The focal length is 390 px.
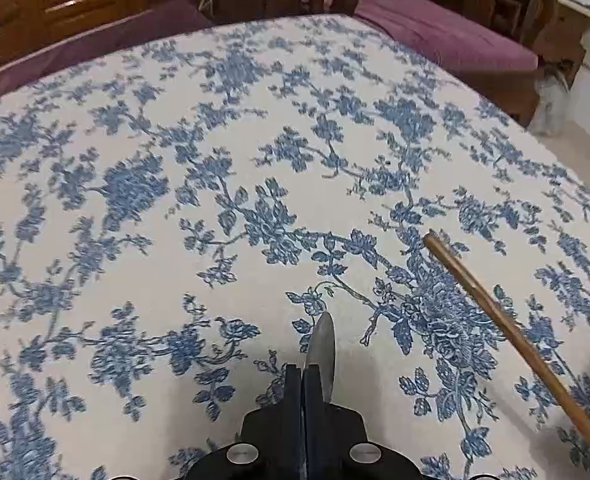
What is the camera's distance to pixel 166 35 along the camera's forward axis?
731 millimetres

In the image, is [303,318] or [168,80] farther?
[168,80]

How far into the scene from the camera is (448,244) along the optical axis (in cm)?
22.4

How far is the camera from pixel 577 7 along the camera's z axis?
2.941 ft

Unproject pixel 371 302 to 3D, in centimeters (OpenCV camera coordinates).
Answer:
(3.9, 3.2, 19.5)

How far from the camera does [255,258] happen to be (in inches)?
8.27

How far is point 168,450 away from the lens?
14.1cm

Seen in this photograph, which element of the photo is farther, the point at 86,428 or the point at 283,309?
the point at 283,309

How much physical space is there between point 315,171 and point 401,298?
108 millimetres

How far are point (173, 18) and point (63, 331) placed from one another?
2.869 feet

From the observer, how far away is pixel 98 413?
5.82 inches

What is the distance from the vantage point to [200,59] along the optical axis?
15.08 inches

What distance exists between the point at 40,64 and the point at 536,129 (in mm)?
1672

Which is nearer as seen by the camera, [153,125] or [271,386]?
[271,386]

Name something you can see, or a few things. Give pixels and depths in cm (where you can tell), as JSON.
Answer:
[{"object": "worktop", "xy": [114, 204], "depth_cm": 23.4}, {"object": "wooden chopstick", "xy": [505, 331]}, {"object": "metal spoon", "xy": [324, 356]}]

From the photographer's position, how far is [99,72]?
37.3cm

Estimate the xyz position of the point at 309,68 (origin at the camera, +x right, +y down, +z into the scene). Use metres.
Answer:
(0.014, -0.177, 0.373)

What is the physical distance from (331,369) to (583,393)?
155 millimetres
